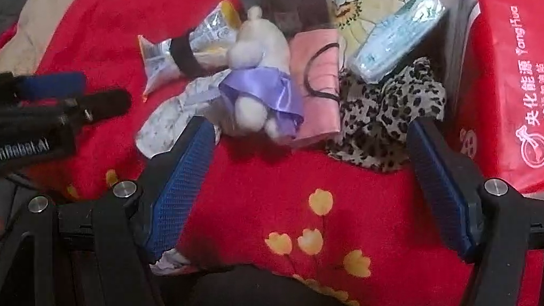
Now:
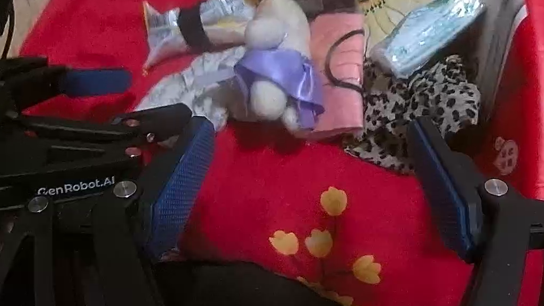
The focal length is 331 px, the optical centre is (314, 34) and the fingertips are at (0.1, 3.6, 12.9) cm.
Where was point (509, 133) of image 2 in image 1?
[470, 124]
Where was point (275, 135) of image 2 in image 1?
[262, 145]
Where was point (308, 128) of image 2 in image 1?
[288, 136]
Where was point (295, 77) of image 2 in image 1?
[274, 91]
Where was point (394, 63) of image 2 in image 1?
[364, 70]
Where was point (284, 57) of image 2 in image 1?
[263, 74]
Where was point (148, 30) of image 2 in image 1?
[144, 61]
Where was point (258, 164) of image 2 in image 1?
[248, 173]
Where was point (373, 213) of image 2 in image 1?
[359, 211]
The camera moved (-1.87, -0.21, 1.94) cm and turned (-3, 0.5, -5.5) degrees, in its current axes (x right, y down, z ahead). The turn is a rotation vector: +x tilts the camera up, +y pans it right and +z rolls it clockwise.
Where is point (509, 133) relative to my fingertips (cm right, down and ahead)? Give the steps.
Match in image 1: (470, 124)
Lens distortion: too large to triangulate
Estimated depth ≈ 12.6 cm
Right of the camera ≈ 8.9 cm
Down from the camera ≈ 4.5 cm
Offset = (right, down, depth) - fingertips = (8.9, 4.5, 12.6) - (0.1, 3.6, 12.9) = (8.8, 0.9, -0.3) cm
Would the fingertips close on that exact spot? no
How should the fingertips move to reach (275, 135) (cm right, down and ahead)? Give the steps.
Match in image 1: (262, 145)
Lens distortion: small
Without the rotation = (262, 145) rotated by (3, -0.5, 5.5) degrees = (250, 121)
Parallax in x = 250 - 275 = -25 px
Pixels from centre = 250 - 314 = -64 px
Depth = (focal length * move right - pixels from centre * move ahead) / parallax = (331 * (-1.87) - (-64) * 1.94) / (-25) = (-618.97 - (-124.16)) / (-25) = -494.81 / (-25) = 19.8 cm
Right of the camera ≈ -2.4 cm
Down from the camera ≈ 6.3 cm
Offset = (right, down, depth) - fingertips = (-2.4, 6.3, 19.8) - (0.1, 3.6, 12.9) = (-2.5, 2.7, 6.9) cm
Would the fingertips close on that exact spot? no
